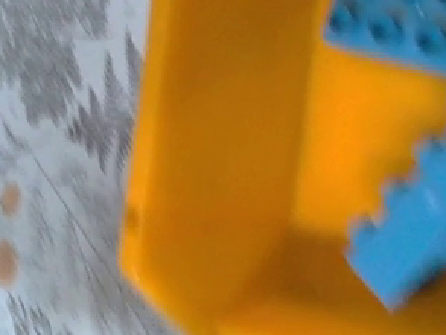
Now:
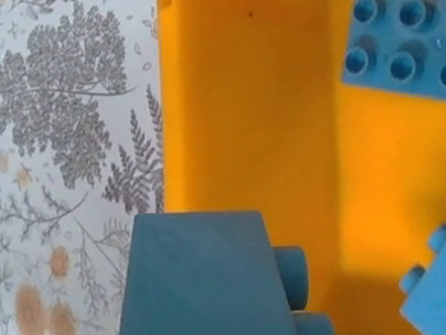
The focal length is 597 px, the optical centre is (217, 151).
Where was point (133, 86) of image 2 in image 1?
[113, 31]
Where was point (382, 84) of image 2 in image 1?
[362, 46]
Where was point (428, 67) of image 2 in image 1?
[407, 33]
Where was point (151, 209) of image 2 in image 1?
[113, 153]
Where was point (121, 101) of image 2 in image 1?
[98, 45]
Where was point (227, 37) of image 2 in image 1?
out of view
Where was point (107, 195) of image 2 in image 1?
[70, 136]
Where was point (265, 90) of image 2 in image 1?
[248, 35]
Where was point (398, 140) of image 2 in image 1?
[365, 106]
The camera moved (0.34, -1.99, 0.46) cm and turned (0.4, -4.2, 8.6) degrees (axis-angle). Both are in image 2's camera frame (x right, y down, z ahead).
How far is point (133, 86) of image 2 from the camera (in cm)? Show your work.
In image 1: (113, 31)
Lens distortion: small
With the camera's turn undone = (113, 31) rotated by (-0.4, 4.2, -8.6) degrees = (141, 50)
Disparity in y = 50 - 86 = -36 px
Pixels from centre = 50 - 151 = -101 px
Depth = (focal length × move down - pixels from centre × move ahead) / disparity = (597 × (-1.99) - (-101) × 0.46) / (-36) = (-1188.03 - (-46.46)) / (-36) = -1141.57 / (-36) = 31.7 cm
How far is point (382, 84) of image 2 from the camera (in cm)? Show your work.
In image 1: (362, 46)
Lens distortion: small
With the camera's turn undone = (362, 46) rotated by (-0.4, 4.2, -8.6) degrees = (391, 24)
Disparity in y = 24 - 84 = -60 px
Pixels from centre = 24 - 151 = -127 px
Depth = (focal length × move down - pixels from centre × move ahead) / disparity = (597 × (-1.99) - (-127) × 0.46) / (-60) = (-1188.03 - (-58.42)) / (-60) = -1129.61 / (-60) = 18.8 cm
